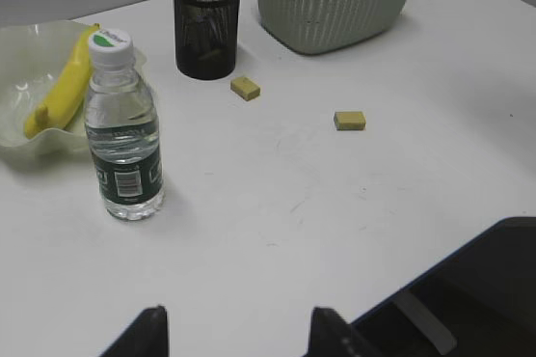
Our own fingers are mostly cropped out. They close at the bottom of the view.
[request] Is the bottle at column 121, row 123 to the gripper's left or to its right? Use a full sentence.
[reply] In the photo, the bottle at column 121, row 123 is found to the left of the gripper.
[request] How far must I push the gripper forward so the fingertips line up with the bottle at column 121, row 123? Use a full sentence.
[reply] Along where the gripper points, the separation between its tips and the bottle at column 121, row 123 is 259 millimetres.
